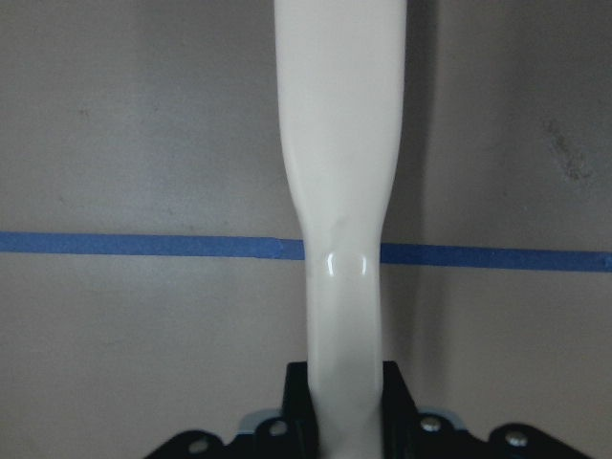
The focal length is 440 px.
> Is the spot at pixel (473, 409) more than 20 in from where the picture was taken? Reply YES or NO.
NO
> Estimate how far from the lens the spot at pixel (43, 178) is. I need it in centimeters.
19.9 cm or so.
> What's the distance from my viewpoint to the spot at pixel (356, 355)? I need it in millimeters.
Close to 132 mm.
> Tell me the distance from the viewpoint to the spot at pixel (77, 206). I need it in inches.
8.0 in or so.
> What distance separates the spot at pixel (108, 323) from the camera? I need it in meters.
Depth: 0.217 m.
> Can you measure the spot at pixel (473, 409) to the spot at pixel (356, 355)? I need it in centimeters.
Straight line: 12.9 cm.
